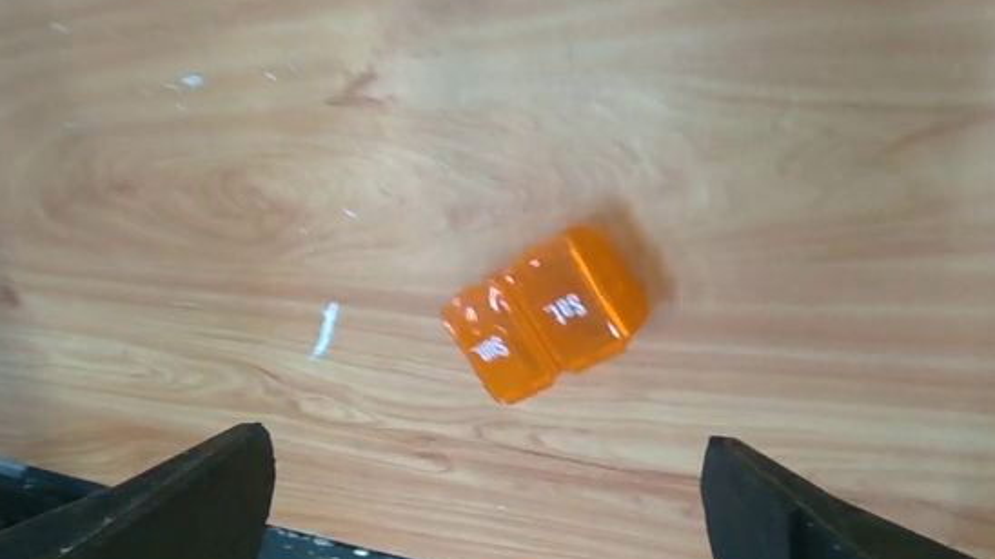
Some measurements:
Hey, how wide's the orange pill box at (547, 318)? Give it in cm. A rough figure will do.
4cm.
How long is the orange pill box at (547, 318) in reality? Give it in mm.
60mm.
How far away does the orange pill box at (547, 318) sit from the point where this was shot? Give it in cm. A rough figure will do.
24cm.
